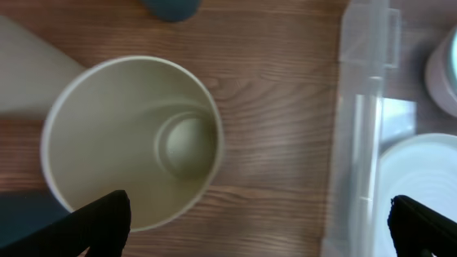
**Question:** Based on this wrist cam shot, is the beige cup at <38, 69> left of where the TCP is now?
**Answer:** yes

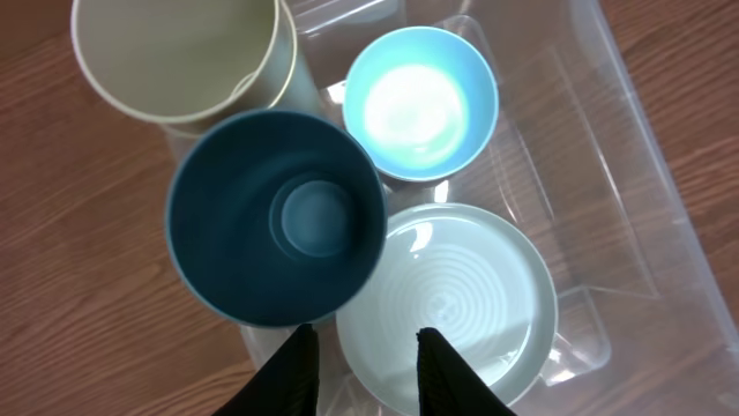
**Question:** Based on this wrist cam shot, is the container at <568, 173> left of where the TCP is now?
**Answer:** no

